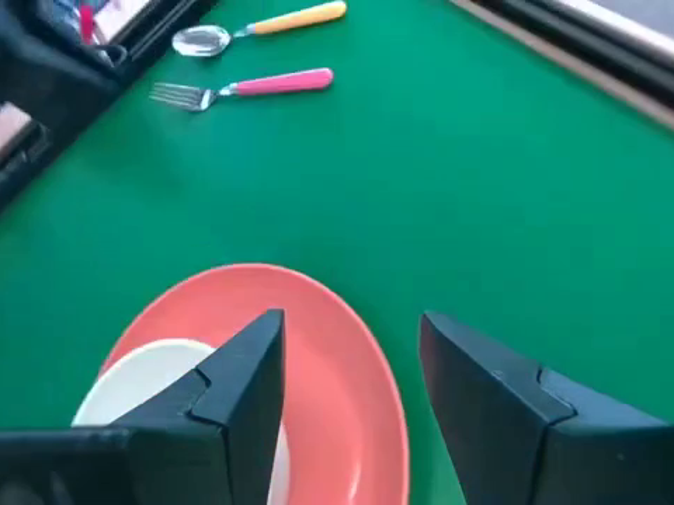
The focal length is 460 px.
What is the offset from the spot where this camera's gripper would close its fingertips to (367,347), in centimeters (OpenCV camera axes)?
(1.1, 3.8, 16.3)

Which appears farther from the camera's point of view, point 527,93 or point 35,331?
point 35,331

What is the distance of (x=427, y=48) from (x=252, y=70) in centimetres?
17.4

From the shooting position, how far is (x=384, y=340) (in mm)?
300

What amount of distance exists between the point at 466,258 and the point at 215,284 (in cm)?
17.7

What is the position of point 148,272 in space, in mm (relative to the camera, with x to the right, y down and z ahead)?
(-168, 18, 400)

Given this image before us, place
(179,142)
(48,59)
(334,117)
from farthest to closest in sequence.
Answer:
(179,142), (334,117), (48,59)

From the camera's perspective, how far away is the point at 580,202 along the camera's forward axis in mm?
284

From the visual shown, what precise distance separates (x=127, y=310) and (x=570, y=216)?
35.2 centimetres

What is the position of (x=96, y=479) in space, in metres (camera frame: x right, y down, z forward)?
(-0.019, 0.018, 0.035)

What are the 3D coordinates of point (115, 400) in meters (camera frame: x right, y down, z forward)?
(-0.140, 0.093, 0.282)

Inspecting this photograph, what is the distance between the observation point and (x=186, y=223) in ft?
1.323

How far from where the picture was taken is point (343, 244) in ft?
1.102

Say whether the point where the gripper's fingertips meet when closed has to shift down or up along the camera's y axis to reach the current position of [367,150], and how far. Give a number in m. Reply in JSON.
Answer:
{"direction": "up", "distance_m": 0.098}

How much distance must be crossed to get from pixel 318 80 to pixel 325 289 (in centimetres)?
20.3

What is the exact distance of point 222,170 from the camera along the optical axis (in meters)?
0.411

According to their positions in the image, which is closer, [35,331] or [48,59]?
[48,59]

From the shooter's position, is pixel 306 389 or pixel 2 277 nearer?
pixel 306 389

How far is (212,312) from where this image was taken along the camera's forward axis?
33.8 cm

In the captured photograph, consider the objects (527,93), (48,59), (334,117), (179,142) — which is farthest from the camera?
(179,142)

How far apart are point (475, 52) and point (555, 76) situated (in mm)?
64

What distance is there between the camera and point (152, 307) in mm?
341

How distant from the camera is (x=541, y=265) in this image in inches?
11.02

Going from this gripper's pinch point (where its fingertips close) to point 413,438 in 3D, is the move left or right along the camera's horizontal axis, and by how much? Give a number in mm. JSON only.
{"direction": "right", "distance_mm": 39}

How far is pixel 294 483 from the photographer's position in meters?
0.279

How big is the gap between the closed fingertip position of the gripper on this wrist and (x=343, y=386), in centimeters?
19.1

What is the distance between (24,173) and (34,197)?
32 mm
